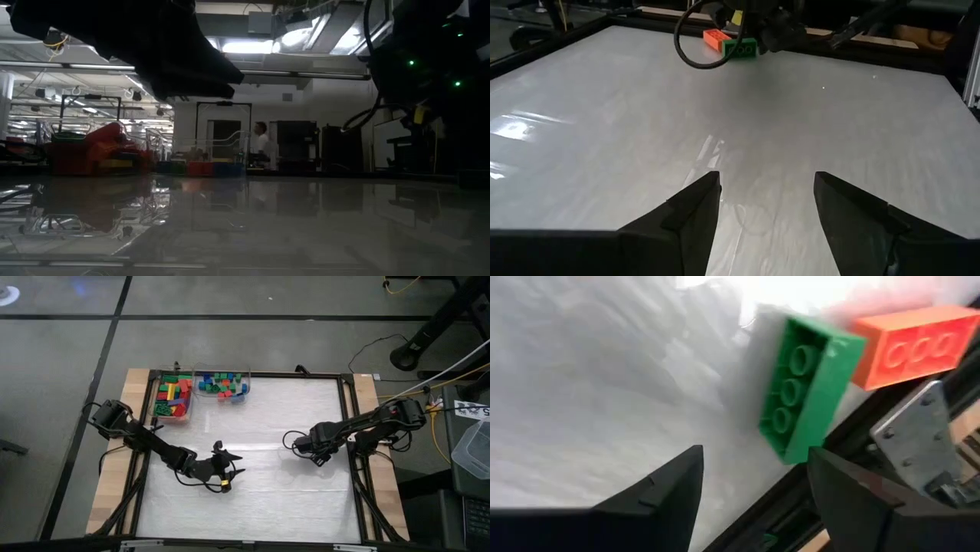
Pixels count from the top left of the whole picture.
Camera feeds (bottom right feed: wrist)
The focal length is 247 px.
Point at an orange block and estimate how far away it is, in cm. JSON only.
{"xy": [915, 341], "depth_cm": 12.6}
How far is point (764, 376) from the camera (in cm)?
13.0
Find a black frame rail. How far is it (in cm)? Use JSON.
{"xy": [797, 514], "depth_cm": 18.8}
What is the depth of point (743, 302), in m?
0.11
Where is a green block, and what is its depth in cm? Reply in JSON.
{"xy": [808, 383], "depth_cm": 11.1}
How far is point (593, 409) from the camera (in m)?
0.11
